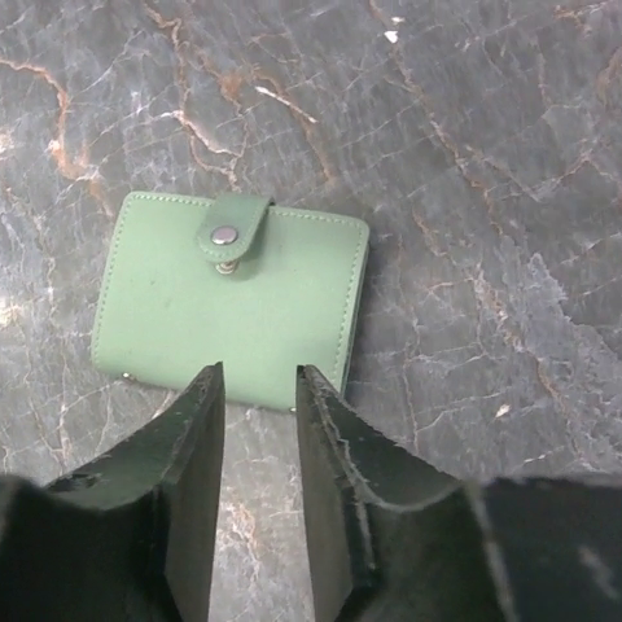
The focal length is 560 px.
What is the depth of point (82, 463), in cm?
24.4
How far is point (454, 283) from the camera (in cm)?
21.8
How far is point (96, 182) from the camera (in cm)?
26.5
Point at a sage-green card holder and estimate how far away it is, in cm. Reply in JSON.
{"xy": [232, 284], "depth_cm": 21.8}
